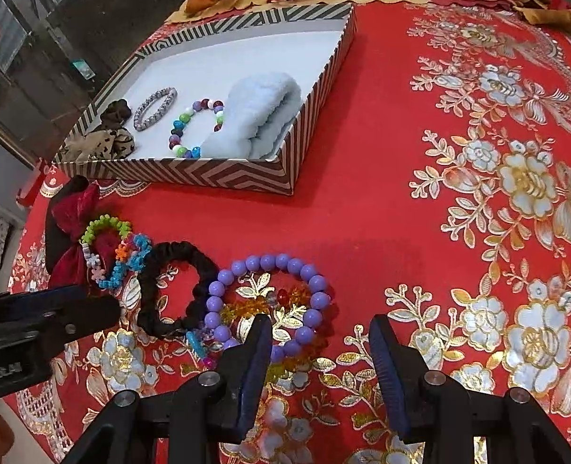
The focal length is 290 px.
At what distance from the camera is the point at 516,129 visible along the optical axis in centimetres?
16.1

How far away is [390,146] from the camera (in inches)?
7.21

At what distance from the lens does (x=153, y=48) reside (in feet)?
1.144

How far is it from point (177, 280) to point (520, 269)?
21.4 centimetres

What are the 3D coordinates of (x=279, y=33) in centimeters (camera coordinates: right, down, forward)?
(-1.3, -23.6, 28.8)

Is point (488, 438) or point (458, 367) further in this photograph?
point (458, 367)

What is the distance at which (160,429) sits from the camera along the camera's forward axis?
0.063 metres

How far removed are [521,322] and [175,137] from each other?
28.9 centimetres

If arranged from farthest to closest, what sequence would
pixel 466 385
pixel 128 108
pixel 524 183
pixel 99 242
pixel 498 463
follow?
pixel 128 108 > pixel 99 242 > pixel 524 183 > pixel 466 385 > pixel 498 463

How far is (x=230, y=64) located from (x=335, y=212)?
229mm

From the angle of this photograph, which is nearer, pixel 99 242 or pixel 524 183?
pixel 524 183

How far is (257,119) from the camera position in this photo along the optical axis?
0.173 metres

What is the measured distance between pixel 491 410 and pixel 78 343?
0.278m

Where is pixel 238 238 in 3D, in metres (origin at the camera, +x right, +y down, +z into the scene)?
(-0.030, 0.004, 0.184)

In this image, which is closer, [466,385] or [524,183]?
[466,385]

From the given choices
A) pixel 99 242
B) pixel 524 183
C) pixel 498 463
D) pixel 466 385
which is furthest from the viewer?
pixel 99 242

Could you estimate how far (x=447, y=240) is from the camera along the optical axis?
0.145 meters

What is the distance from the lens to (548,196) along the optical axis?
13.3 cm

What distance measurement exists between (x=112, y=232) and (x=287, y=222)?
0.147 m

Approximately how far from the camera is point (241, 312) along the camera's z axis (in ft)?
0.520

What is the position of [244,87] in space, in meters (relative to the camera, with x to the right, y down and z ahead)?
(-0.032, -0.105, 0.192)

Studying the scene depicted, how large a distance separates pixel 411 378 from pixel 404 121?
0.587ft

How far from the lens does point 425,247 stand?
14.8 centimetres
